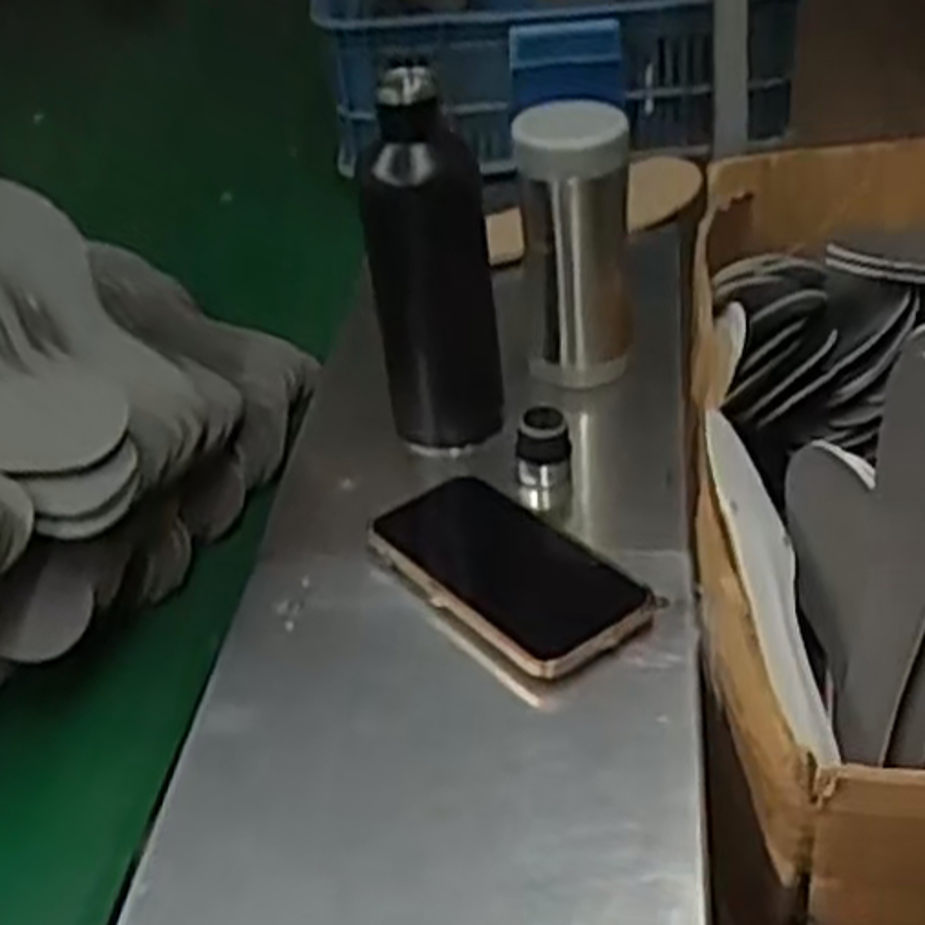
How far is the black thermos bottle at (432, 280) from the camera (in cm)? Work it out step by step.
Edge pixels: (404, 65), (450, 448)
Physical size ≈ 22.9 cm
Size in pixels = √((450 − 404)² + (448 − 65)²) = 386 px
Focal length ≈ 1320 px
Depth = focal length × physical size ÷ size in pixels = 1320 × 22.9 ÷ 386 = 78.3 cm
